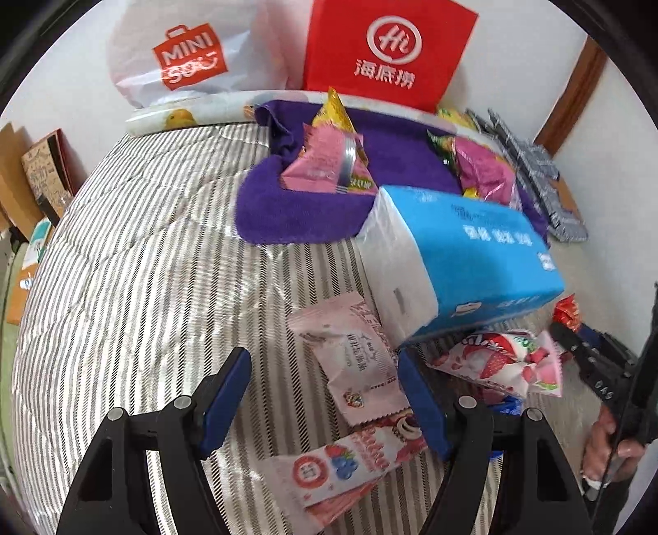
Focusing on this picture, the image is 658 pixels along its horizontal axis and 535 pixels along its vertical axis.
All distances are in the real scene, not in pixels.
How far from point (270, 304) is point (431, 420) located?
0.355ft

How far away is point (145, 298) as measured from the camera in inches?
5.26

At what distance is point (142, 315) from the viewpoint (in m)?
0.128

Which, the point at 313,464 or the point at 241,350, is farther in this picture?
the point at 241,350

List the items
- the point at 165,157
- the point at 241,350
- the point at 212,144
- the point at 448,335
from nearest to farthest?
the point at 241,350
the point at 448,335
the point at 165,157
the point at 212,144

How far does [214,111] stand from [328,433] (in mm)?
349

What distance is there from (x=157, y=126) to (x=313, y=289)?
1.010ft

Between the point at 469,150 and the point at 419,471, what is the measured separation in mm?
303

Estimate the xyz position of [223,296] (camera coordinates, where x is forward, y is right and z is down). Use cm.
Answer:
(14.6, -6.2, 0.6)

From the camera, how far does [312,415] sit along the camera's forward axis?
0.117 metres

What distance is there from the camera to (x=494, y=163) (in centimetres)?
21.6

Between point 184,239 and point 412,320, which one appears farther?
point 184,239

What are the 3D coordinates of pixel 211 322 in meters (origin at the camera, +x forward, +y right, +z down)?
(0.135, -0.066, 0.021)

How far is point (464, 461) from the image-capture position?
0.047 metres

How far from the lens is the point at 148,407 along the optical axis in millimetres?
100

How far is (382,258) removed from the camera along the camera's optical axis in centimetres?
14.7

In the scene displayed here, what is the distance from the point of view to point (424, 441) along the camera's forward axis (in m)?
0.092

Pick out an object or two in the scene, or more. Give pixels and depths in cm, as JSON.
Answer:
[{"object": "purple towel", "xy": [312, 213], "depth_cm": 15.9}, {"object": "berry-printed packet", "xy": [345, 464], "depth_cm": 8.1}, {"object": "blue tissue pack", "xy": [473, 254], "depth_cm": 11.7}, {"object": "pale pink snack packet", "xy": [353, 362], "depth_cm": 11.6}, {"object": "strawberry packet", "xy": [502, 362], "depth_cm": 11.3}]
